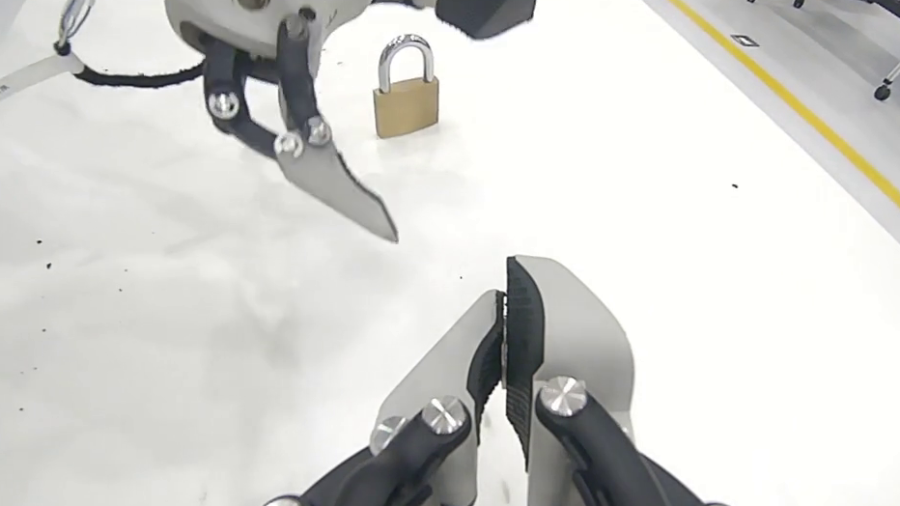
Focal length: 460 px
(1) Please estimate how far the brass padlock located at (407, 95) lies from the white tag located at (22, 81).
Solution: About 28.8 centimeters
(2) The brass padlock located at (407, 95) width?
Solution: About 3.9 centimeters
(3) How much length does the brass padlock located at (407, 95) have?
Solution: About 6.2 centimeters
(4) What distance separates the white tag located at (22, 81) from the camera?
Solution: About 30.0 centimeters
